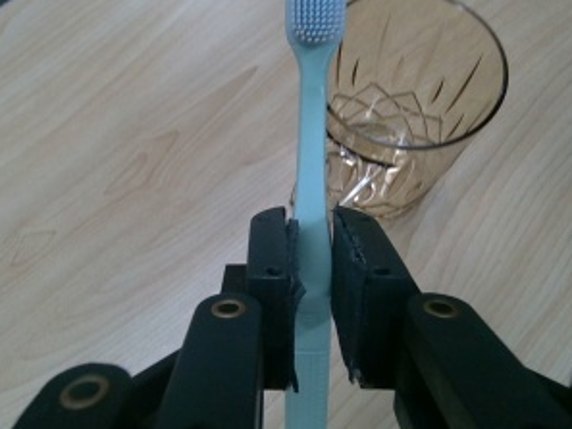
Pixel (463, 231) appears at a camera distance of 24.8 centimeters.
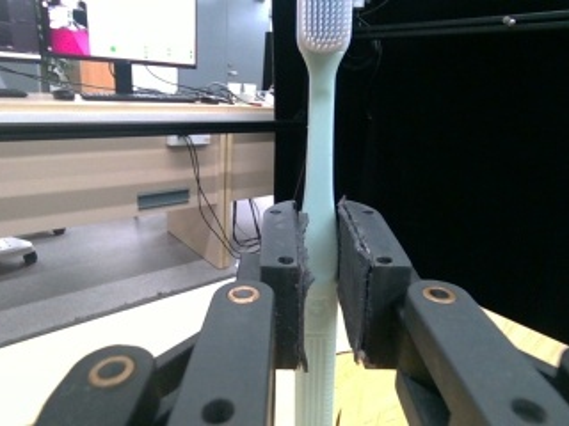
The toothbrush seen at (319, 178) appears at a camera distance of 9.7 centimeters.
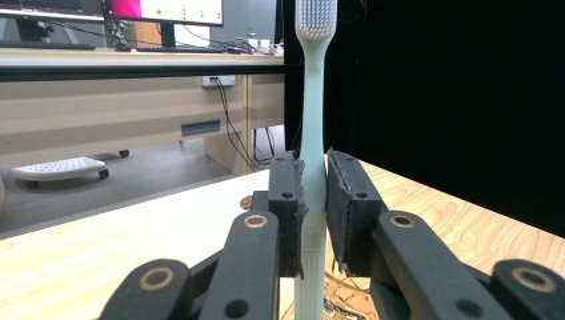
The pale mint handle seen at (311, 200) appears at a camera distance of 9.8 centimeters.
